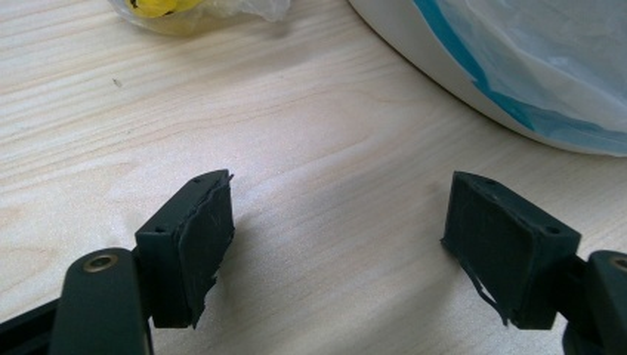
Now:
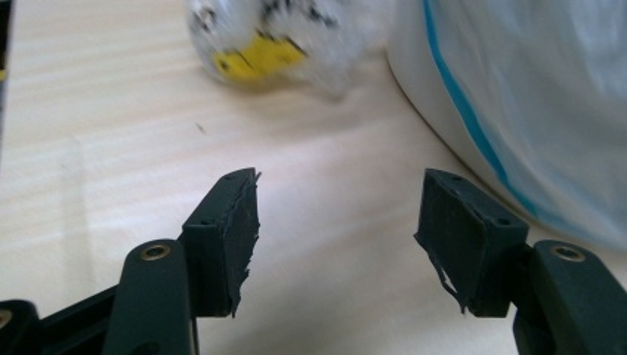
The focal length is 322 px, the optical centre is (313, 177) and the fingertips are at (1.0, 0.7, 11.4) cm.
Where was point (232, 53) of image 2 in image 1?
out of view
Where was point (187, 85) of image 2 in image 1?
[101, 38]
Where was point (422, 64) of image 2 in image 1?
out of view
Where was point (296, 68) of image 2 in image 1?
[224, 0]
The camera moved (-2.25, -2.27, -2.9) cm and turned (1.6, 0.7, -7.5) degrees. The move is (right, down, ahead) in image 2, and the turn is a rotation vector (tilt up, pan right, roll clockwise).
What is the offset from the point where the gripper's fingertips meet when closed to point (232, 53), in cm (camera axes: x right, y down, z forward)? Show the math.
In image 1: out of view, so can't triangulate
Estimated depth ≈ 16.2 cm
Right of the camera = (x − centre x) × depth ÷ focal length = (232 − 313) × 16.2 ÷ 322 = -4.1 cm
Down from the camera = (y − centre y) × depth ÷ focal length = (53 − 177) × 16.2 ÷ 322 = -6.2 cm
From the fingertips = (right, down, depth) − fingertips = (-4.1, -6.2, 16.2) − (1.0, 0.7, 11.4) = (-5.1, -6.9, 4.8) cm
Would the fingertips close on that exact spot? no
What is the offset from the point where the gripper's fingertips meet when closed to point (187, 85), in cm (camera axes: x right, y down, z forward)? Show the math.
In image 1: (101, 38)
Lens distortion: small
Corrected for the turn = (101, 38) rotated by (-1.6, -0.7, 7.5) degrees = (117, 21)
Shift in x = 117 − 187 = -70 px
Pixels from centre = 117 − 313 = -196 px
Depth = (focal length × move right − pixels from centre × move ahead) ÷ shift = (322 × (-2.25) − (-196) × (-2.9)) ÷ (-70) = (-724.5 − 568.4) ÷ (-70) = -1292.9 ÷ (-70) = 18.5 cm
Right of the camera = (x − centre x) × depth ÷ focal length = (187 − 313) × 18.5 ÷ 322 = -7.2 cm
Down from the camera = (y − centre y) × depth ÷ focal length = (85 − 177) × 18.5 ÷ 322 = -5.3 cm
From the fingertips = (right, down, depth) − fingertips = (-7.2, -5.3, 18.5) − (1.0, 0.7, 11.4) = (-8.2, -6.0, 7.1) cm
Would the fingertips close on that exact spot? no
